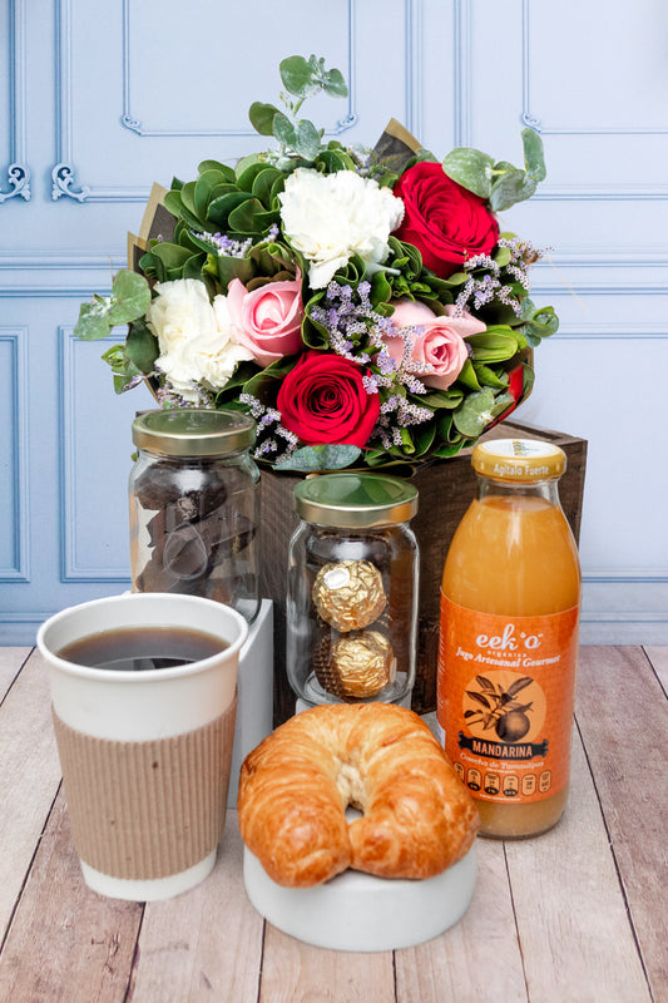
What is the true length of the second glass jar at (352, 591), not its size in pixels?
Answer:
101 millimetres end to end.
Teleop here, how wide is the wooden crate so I can set the jaws?
Answer:
Close to 135 millimetres.
The juice bottle: how wide?
Answer:
Best guess: 57 millimetres.
How far away does the juice bottle sit from the point where this was shot?
Answer:
Around 612 millimetres.
How long is it, the croissant?
Answer:
Roughly 90 millimetres.
Is the breadth of the second glass jar at (352, 591) smaller than 30 millimetres? (Y/N)
Answer:
N.
distance from camera to the wooden crate?
Answer:
I'd estimate 731 millimetres.
Camera distance of the white coffee cup?
Answer:
The camera is 578 millimetres from the white coffee cup.
